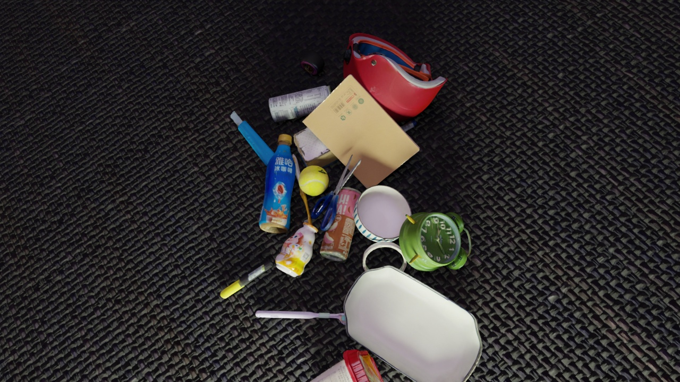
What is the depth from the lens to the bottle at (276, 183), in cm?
105.6
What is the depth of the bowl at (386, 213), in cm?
98.8
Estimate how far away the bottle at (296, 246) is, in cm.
99.6
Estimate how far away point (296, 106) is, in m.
1.100
